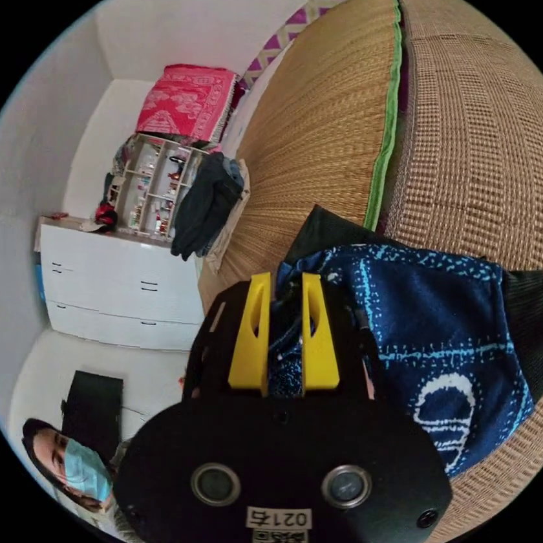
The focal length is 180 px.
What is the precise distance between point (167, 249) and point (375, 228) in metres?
2.581

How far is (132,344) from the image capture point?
7.860ft

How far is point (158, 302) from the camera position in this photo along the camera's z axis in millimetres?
2420

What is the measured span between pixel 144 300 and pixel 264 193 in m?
2.632

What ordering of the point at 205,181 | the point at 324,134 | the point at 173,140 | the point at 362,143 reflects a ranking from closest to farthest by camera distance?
1. the point at 362,143
2. the point at 324,134
3. the point at 205,181
4. the point at 173,140

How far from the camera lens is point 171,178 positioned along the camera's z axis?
2365 millimetres

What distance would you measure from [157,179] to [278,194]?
2814 mm

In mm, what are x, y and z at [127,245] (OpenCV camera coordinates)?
(-1891, -349, 1995)

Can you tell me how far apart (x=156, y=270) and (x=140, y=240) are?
46.2cm

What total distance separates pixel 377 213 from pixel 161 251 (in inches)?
102.46

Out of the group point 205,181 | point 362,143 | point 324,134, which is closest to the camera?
point 362,143

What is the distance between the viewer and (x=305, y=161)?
38.1 cm

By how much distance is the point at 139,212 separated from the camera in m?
2.403

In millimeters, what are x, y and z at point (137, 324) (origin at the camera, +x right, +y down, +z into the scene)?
(-2096, 796, 2364)

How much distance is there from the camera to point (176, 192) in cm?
242.2

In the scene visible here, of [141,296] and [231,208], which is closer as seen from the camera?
[231,208]

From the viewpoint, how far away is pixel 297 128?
1.438 ft

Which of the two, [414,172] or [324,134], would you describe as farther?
[324,134]

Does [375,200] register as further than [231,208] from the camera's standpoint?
No

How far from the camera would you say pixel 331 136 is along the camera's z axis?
12.21 inches

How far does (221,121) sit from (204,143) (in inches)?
15.04

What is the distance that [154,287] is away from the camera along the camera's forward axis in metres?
2.335

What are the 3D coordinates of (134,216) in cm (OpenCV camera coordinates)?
(-217.4, -85.7, 238.6)
